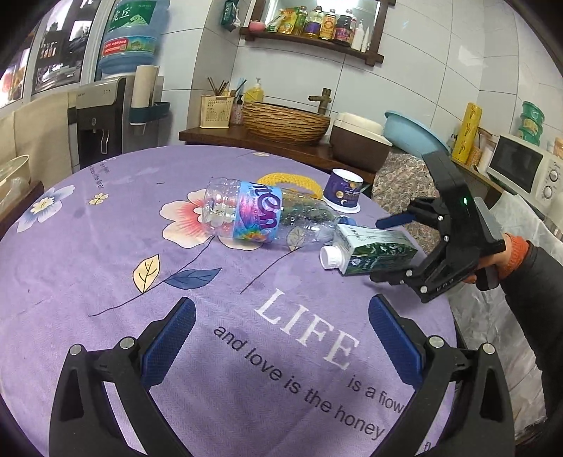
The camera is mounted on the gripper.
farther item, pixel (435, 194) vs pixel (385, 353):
pixel (435, 194)
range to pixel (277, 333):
17 cm
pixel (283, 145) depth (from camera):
75 cm
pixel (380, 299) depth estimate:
10 cm
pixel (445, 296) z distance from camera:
25 cm
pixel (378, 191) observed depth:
74 cm
